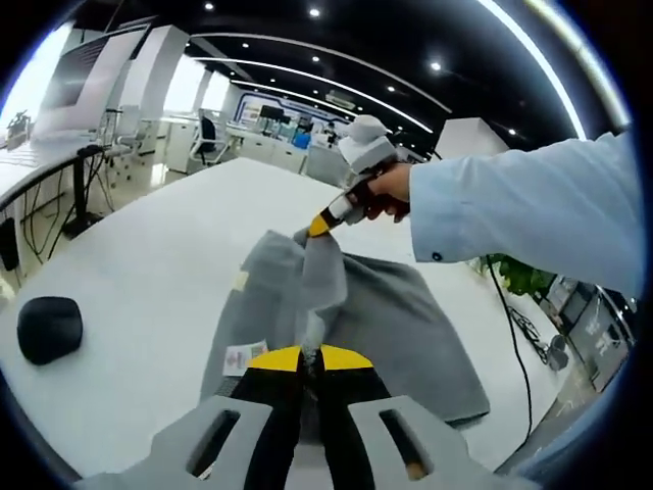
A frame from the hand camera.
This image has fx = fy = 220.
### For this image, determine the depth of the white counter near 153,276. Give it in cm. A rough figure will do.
about 20 cm

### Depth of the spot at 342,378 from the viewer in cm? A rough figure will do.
about 8 cm

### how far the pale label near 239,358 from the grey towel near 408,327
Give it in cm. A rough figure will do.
about 25 cm

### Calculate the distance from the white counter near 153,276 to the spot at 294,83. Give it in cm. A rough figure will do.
about 680 cm

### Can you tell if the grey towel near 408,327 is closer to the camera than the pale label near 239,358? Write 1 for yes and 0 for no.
0

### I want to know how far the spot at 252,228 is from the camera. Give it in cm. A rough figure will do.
about 40 cm

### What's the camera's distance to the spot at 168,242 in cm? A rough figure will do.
about 27 cm

